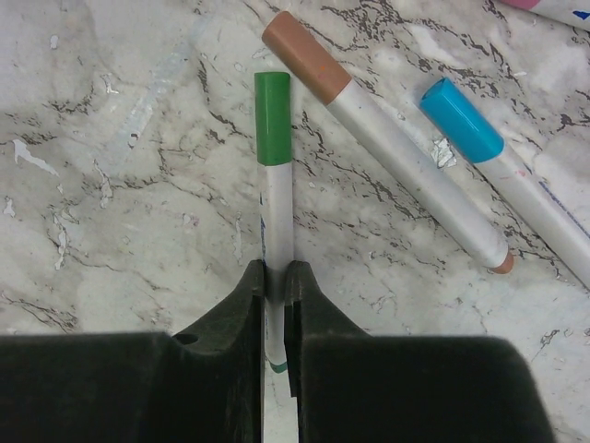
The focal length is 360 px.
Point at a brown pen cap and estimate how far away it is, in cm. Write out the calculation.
Location: (288, 39)
Edge pixels: (271, 21), (339, 93)
Size in pixels = sqrt((339 - 271)^2 + (93 - 21)^2) = 99 px
Physical size ≈ 3.1 cm
Distance from the camera = focal length * physical size / size in pixels = 360 * 3.1 / 99 = 11.3 cm
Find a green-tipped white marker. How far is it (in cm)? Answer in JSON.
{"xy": [271, 85], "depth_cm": 11.9}
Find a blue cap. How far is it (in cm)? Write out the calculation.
Location: (447, 108)
Edge pixels: (430, 89), (492, 157)
Size in pixels = sqrt((492 - 430)^2 + (157 - 89)^2) = 92 px
Physical size ≈ 3.1 cm
Distance from the camera = focal length * physical size / size in pixels = 360 * 3.1 / 92 = 12.1 cm
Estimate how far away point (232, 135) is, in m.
0.134
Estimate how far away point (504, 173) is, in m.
0.123
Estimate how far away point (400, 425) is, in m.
0.030
